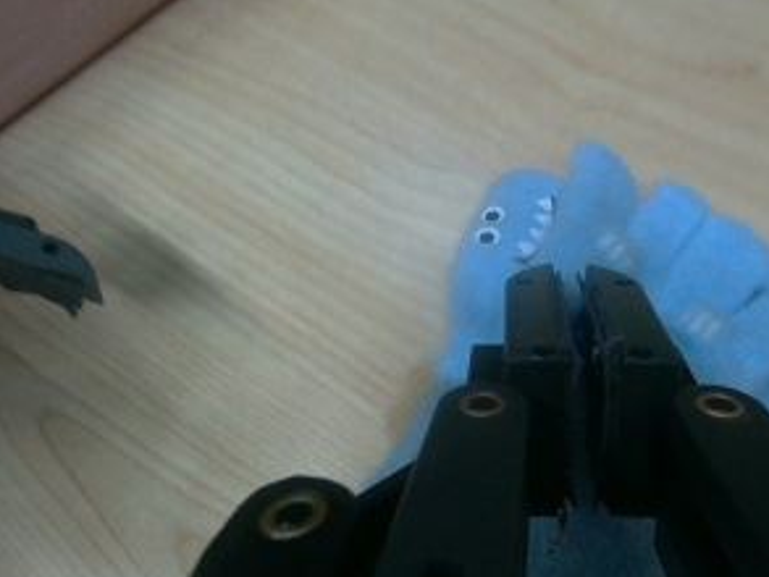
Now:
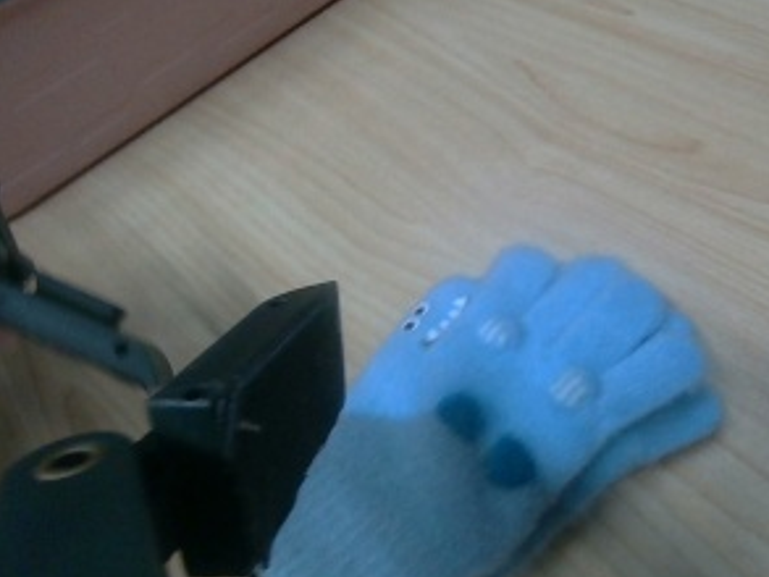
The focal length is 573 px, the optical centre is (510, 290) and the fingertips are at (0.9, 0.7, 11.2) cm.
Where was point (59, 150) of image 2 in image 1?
out of view
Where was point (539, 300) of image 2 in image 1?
[634, 224]
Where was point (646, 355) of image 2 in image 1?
[768, 306]
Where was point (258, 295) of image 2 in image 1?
[272, 271]
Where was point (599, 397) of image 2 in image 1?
[735, 337]
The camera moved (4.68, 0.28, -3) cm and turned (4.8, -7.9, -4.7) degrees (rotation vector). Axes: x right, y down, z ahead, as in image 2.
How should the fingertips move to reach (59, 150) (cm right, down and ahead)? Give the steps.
Same point in image 1: out of view, so can't triangulate
Estimated depth: about 25.2 cm
Right of the camera: about -20.1 cm
Down from the camera: about -6.2 cm
Offset = (right, down, depth) - fingertips = (-20.1, -6.2, 25.2) - (0.9, 0.7, 11.2) = (-21.0, -6.9, 14.0) cm
Would the fingertips close on that exact spot? no
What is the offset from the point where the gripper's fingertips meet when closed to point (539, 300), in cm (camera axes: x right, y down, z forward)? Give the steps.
Same point in image 1: (634, 224)
Lens distortion: small
Without the rotation = (634, 224) rotated by (-4.8, 7.9, 4.7) degrees = (722, 285)
Parallax in x = 722 - 539 = 183 px
Pixels from centre = 722 - 510 = 212 px
Depth = (focal length * move right - pixels from centre * move ahead) / parallax = (573 * 4.68 - 212 * (-3)) / 183 = (2681.64 - (-636)) / 183 = 3317.64 / 183 = 18.1 cm
Right of the camera = (x - centre x) * depth / focal length = (539 - 510) * 18.1 / 573 = 0.9 cm
Down from the camera = (y - centre y) * depth / focal length = (300 - 290) * 18.1 / 573 = 0.3 cm
Offset = (right, down, depth) - fingertips = (0.9, 0.3, 18.1) - (0.9, 0.7, 11.2) = (0.0, -0.4, 6.9) cm
Would the fingertips close on that exact spot? no
